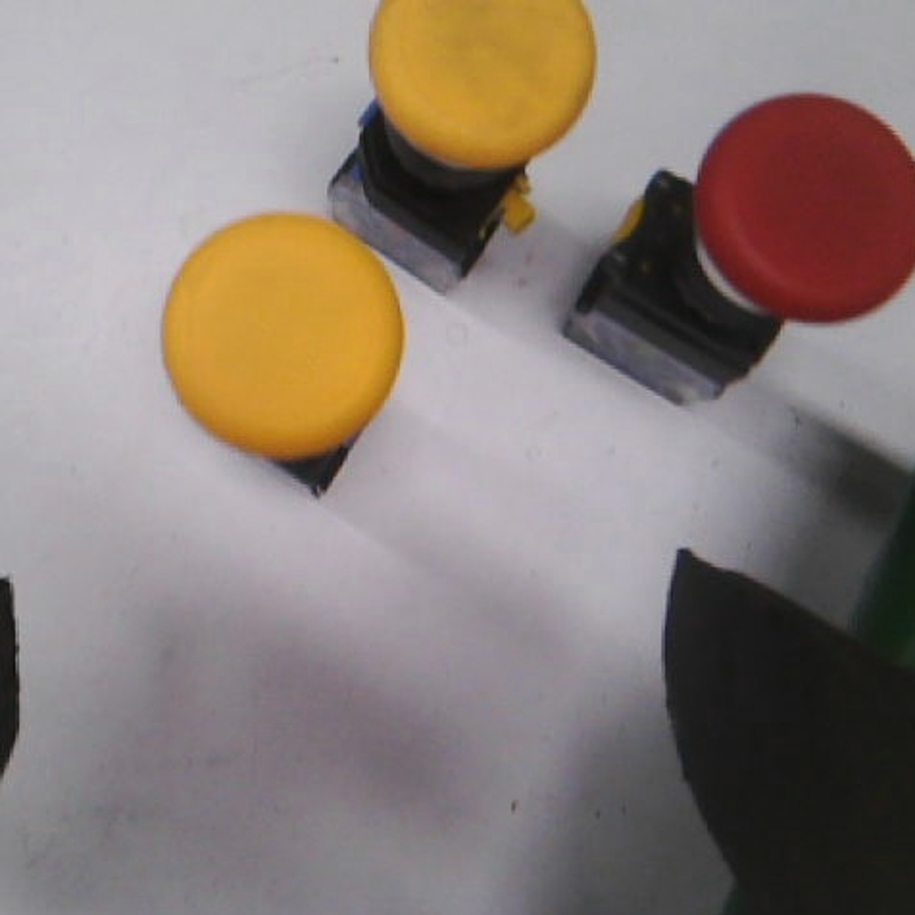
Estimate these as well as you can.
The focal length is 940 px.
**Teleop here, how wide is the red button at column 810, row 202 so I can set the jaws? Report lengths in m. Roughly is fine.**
Probably around 0.04 m.

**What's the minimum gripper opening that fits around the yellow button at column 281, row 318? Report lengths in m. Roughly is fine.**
Roughly 0.04 m.

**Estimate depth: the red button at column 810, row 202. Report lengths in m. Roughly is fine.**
I'd say 0.15 m.

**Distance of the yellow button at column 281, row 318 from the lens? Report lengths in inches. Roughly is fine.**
Maybe 6 in.

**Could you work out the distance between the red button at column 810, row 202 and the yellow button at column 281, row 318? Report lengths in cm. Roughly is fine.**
Around 9 cm, point to point.

